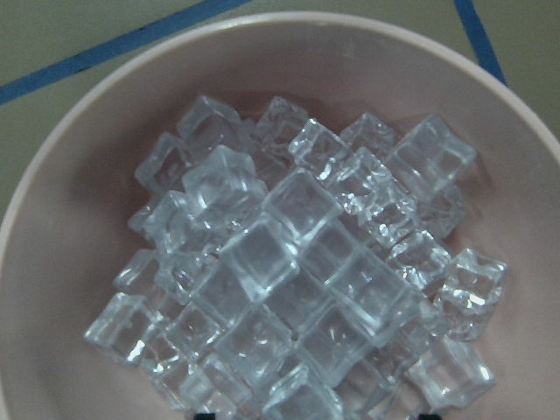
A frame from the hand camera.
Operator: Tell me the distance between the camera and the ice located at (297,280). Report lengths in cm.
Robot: The ice located at (297,280) sits 16.3 centimetres from the camera.
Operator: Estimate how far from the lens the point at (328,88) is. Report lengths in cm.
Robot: The distance from the camera to the point at (328,88) comes out to 16.2 centimetres.
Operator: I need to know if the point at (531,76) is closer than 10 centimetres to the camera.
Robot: No.
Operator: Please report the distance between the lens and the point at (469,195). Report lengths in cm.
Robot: Measured from the camera, the point at (469,195) is 16.7 centimetres away.
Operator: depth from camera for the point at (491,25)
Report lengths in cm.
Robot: The estimated depth of the point at (491,25) from the camera is 21.7 centimetres.
